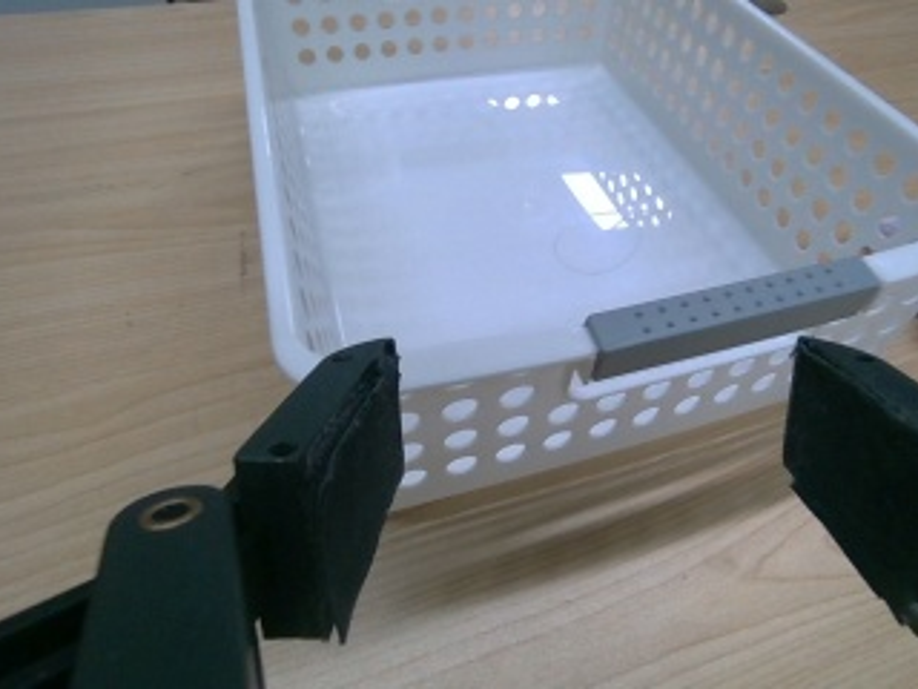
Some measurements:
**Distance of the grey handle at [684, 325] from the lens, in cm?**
Approx. 13.7 centimeters

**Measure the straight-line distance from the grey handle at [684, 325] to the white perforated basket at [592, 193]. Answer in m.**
Approx. 0.184 meters

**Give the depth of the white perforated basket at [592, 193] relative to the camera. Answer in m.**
Approx. 0.307 meters

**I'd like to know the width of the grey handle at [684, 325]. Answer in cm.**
Approx. 1.4 centimeters

